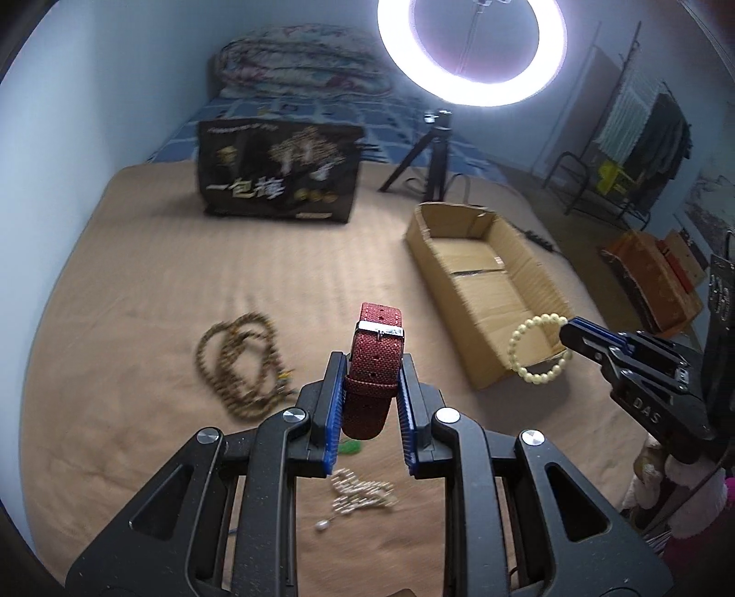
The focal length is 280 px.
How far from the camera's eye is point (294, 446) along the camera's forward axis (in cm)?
6.7

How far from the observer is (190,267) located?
1.006ft

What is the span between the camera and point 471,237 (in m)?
0.457

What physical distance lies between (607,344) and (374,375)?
6.43 inches

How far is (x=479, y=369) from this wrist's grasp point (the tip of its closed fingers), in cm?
18.9

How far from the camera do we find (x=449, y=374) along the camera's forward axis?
294 millimetres

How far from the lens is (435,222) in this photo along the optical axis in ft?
1.363

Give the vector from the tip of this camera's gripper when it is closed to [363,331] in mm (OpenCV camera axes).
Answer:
(-2, -19, -22)

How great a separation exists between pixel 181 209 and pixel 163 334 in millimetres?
228

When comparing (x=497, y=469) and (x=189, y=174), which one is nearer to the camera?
(x=497, y=469)

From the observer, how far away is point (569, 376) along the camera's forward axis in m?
0.323

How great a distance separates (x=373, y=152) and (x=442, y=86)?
1.153ft

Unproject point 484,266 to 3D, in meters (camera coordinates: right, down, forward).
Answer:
(0.180, -0.038, 0.416)

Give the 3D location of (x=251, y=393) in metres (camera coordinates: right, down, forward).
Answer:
(-0.109, 0.096, 0.235)

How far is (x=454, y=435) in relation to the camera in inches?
2.66

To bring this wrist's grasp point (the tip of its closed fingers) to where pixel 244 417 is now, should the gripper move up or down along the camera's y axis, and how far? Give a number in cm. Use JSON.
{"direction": "down", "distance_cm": 8.1}

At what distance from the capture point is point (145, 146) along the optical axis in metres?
0.461

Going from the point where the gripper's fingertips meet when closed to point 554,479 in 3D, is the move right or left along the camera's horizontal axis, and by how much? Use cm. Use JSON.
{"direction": "right", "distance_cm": 4.7}

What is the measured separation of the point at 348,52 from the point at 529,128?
59.55 inches

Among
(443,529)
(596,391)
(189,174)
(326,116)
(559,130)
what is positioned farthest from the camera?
(559,130)

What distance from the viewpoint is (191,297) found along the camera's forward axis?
28.2 cm

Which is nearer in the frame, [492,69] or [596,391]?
[492,69]

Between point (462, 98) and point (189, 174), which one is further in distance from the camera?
point (189, 174)

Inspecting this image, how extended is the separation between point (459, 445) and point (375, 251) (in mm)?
344

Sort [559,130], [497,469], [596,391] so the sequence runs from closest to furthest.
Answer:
1. [497,469]
2. [596,391]
3. [559,130]

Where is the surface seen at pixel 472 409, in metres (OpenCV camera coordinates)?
(0.112, 0.129, 0.273)

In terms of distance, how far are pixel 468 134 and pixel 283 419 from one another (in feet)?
6.599
